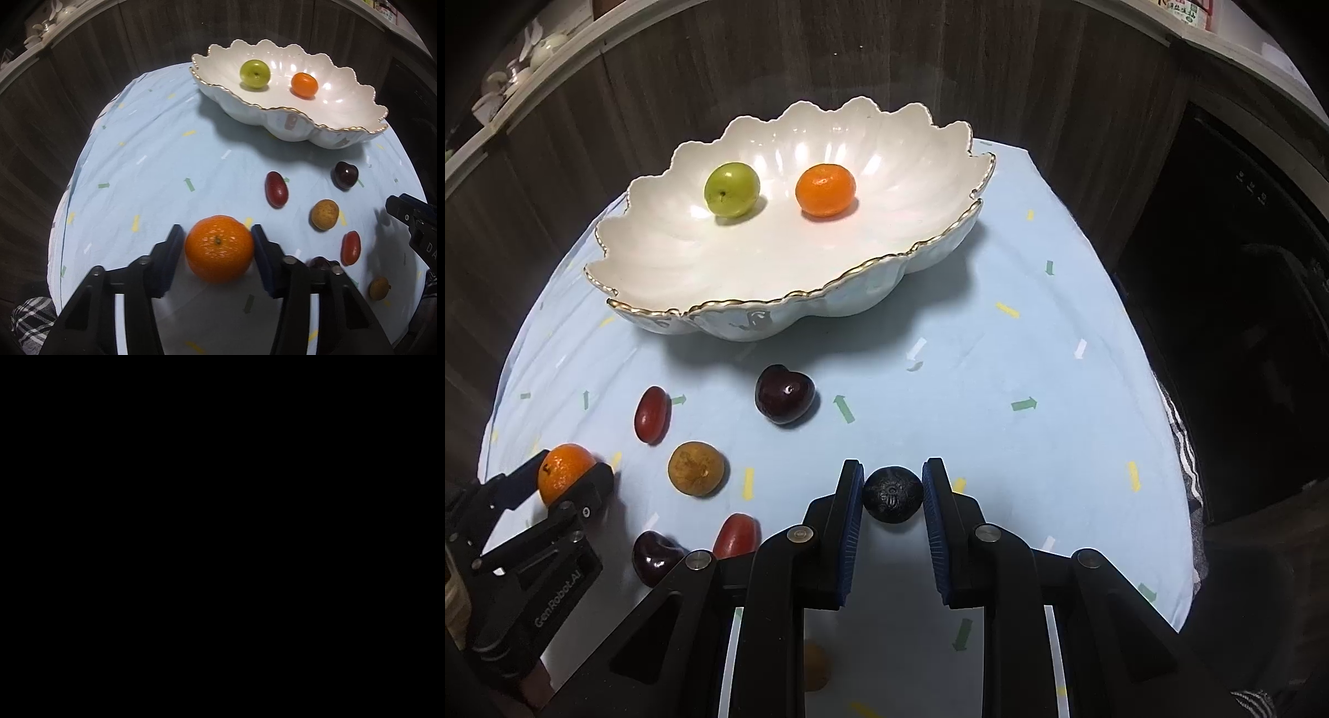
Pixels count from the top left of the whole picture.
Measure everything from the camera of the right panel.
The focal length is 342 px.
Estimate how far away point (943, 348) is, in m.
0.183
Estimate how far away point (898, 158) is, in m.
0.248
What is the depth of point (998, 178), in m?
0.270
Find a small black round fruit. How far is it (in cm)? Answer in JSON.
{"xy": [893, 493], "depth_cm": 11.0}
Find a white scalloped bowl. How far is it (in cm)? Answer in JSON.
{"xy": [755, 266], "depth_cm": 21.4}
